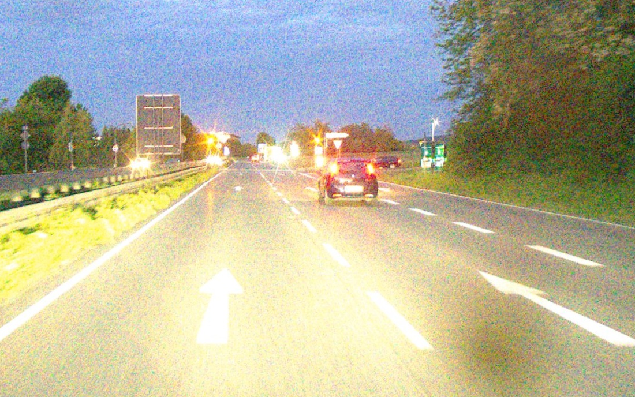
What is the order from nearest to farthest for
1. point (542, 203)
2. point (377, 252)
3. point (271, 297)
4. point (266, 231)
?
point (271, 297), point (377, 252), point (266, 231), point (542, 203)

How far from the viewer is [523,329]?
869cm

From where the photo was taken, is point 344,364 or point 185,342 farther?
point 185,342

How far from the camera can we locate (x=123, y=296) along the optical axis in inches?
410

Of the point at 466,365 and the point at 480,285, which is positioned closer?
the point at 466,365

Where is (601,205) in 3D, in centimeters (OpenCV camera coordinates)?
(891, 18, 3010)

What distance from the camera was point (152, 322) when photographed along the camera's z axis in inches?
345

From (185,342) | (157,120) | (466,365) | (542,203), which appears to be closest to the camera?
(466,365)

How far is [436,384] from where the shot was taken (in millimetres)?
6523

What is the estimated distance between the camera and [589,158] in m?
34.9

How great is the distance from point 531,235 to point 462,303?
30.7 ft

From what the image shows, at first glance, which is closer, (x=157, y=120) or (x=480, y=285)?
(x=480, y=285)

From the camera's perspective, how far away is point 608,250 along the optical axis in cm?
1625

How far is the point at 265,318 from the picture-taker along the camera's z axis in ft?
29.7

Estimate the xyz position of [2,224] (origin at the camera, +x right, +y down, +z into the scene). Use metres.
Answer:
(-4.33, 0.34, 12.56)

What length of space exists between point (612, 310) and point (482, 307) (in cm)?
129

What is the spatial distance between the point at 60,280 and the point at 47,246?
85 cm

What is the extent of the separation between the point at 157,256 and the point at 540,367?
840 cm

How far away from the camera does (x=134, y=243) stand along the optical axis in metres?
16.5

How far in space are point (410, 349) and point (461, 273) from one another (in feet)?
16.9

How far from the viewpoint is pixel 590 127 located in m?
36.5

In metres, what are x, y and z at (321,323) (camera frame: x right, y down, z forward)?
(0.04, 1.12, 8.87)

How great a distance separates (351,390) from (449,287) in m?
5.21
